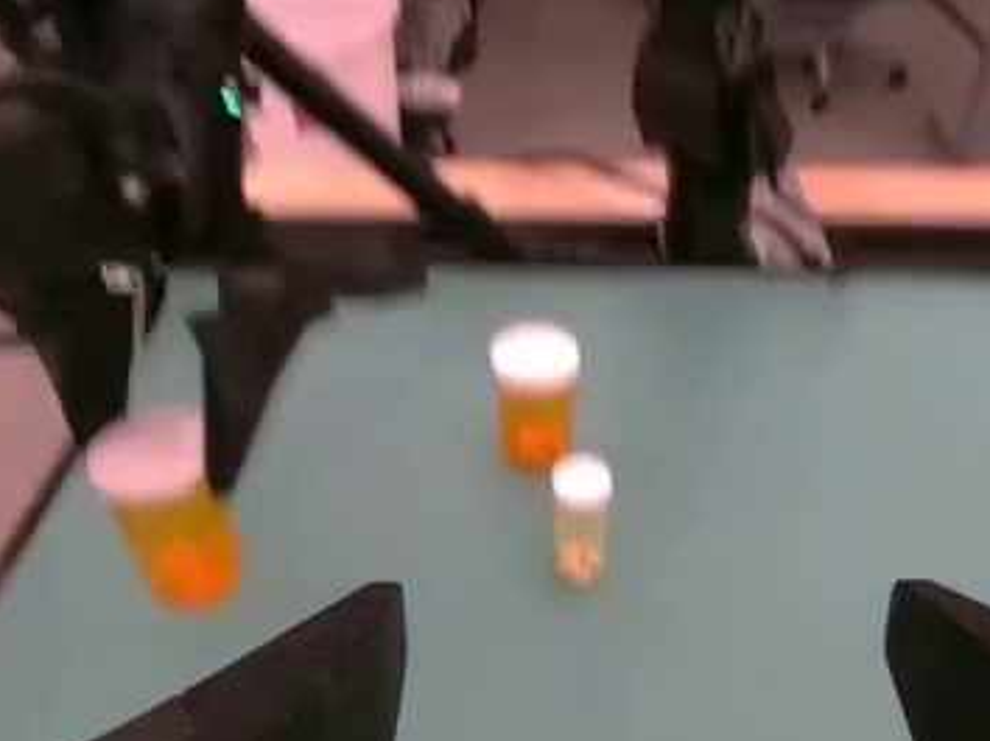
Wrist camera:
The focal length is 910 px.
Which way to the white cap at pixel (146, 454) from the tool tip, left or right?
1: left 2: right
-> 1
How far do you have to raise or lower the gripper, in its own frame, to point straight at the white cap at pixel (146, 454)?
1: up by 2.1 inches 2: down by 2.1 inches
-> 2
